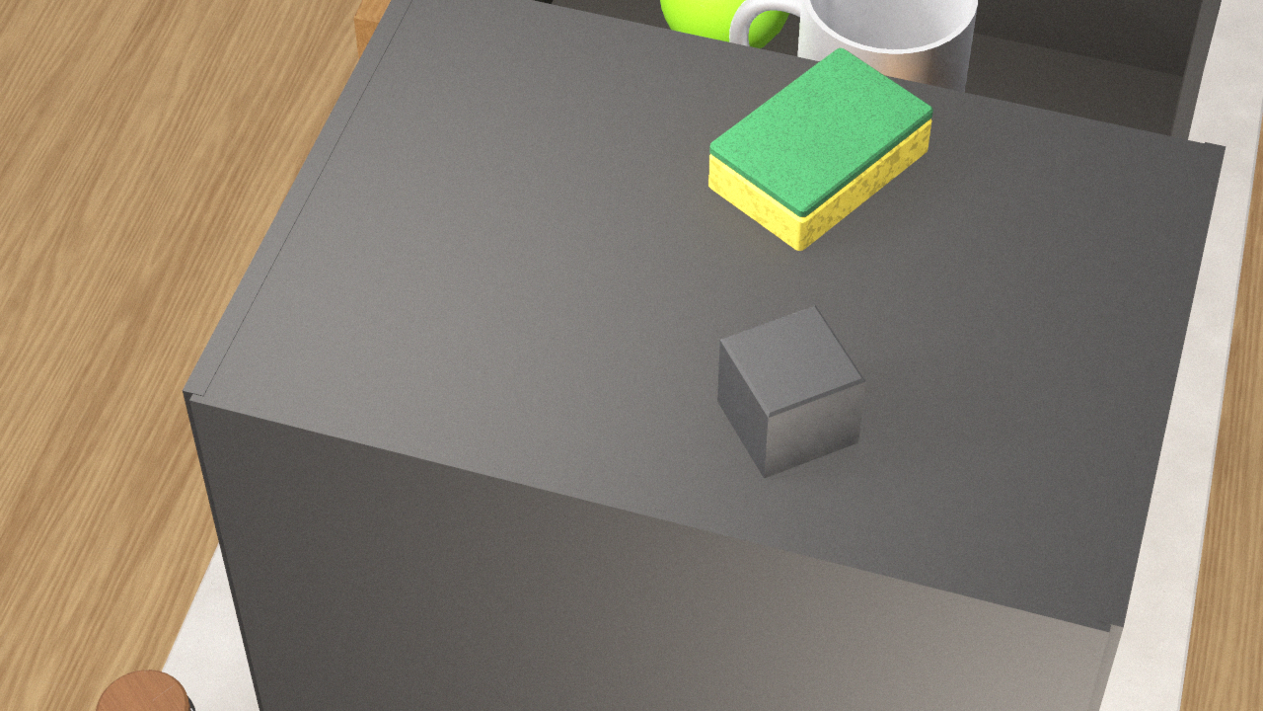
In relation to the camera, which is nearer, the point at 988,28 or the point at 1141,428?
the point at 1141,428

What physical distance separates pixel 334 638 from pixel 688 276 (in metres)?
0.246

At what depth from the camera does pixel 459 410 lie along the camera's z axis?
1003 mm

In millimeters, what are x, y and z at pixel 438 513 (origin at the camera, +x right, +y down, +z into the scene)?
(-81, 67, 1016)

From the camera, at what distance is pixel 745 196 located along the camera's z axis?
106.0 centimetres

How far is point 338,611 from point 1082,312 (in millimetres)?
361

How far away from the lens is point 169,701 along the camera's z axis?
1.451 meters

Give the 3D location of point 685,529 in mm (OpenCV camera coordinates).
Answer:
(22, 70, 969)

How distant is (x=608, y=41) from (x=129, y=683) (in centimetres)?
55.4

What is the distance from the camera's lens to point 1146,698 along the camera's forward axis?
157.1 centimetres

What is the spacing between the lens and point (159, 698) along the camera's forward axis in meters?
1.452

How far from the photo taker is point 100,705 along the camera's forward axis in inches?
57.07

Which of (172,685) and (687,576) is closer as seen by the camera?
(687,576)

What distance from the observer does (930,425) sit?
3.273 feet

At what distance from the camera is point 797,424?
0.960m

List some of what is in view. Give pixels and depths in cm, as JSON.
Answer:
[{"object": "block", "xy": [790, 391], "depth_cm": 95.4}]

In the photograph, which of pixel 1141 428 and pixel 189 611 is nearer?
pixel 1141 428

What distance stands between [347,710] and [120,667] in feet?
5.151
